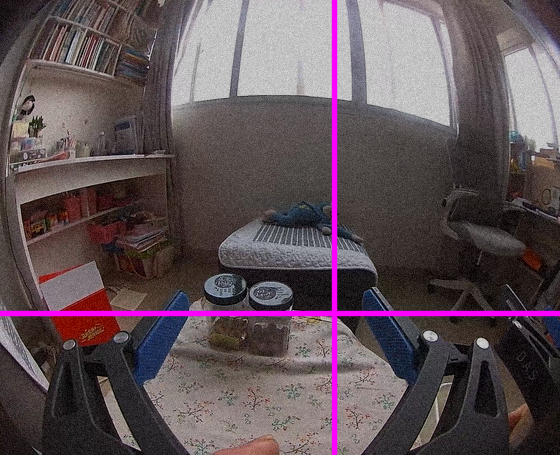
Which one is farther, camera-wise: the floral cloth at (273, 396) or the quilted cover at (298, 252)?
Looks like the quilted cover.
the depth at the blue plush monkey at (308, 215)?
985 mm.
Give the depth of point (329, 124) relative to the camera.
It's 1110 mm away.
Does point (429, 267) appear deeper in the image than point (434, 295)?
yes
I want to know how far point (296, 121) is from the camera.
Somewhere near 1132 mm.
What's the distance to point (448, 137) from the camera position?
Roughly 987 mm.
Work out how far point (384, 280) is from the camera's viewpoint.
Point (384, 280) sits about 1273 mm away.
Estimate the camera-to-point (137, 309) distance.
Estimated at 871 mm.
